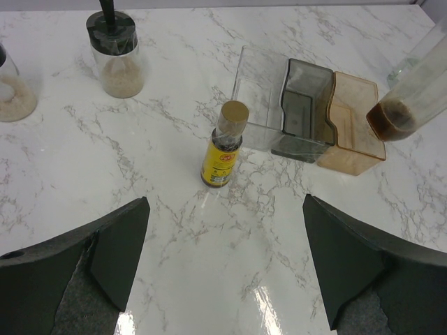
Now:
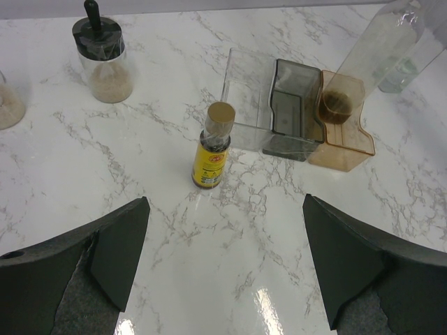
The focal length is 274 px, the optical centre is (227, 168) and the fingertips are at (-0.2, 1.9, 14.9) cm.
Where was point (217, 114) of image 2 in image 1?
[231, 113]
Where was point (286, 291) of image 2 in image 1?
[292, 293]
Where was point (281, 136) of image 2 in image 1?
[291, 137]
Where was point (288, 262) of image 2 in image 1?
[295, 264]
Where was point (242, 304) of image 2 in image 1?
[247, 305]
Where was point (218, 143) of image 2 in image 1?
[230, 142]
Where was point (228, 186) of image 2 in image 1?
[236, 186]
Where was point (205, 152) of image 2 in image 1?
[216, 151]
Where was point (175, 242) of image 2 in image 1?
[183, 240]
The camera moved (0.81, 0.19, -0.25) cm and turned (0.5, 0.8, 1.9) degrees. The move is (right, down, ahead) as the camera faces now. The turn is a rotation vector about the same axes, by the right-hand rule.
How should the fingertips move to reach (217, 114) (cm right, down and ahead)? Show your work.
Same point in image 1: (231, 113)
Lens distortion: small
With the camera's turn undone = (231, 113) rotated by (-0.5, -0.8, -1.9) degrees = (225, 115)
Disparity in x = 225 - 217 = 8 px, too small to triangulate
Estimated depth ~ 27.7 cm
Right of the camera = (x - centre x) * depth / focal length = (217 - 227) * 27.7 / 274 = -1.0 cm
Down from the camera = (y - centre y) * depth / focal length = (114 - 168) * 27.7 / 274 = -5.5 cm
From the fingertips = (right, down, depth) - fingertips = (-1.0, -5.5, 27.7) - (-0.2, 1.9, 14.9) = (-0.8, -7.4, 12.8) cm
Between the fingers? no
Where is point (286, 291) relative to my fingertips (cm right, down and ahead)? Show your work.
Same point in image 1: (292, 293)
Lens distortion: small
With the camera's turn undone = (292, 293) rotated by (-0.5, -0.8, -1.9) degrees = (292, 293)
Disparity in x = 292 - 286 = 6 px, too small to triangulate
Estimated depth ~ 35.4 cm
Right of the camera = (x - centre x) * depth / focal length = (286 - 227) * 35.4 / 274 = 7.6 cm
Down from the camera = (y - centre y) * depth / focal length = (291 - 168) * 35.4 / 274 = 15.9 cm
From the fingertips = (right, down, depth) - fingertips = (7.6, 15.9, 35.4) - (-0.2, 1.9, 14.9) = (7.8, 14.0, 20.5) cm
Between the fingers? no
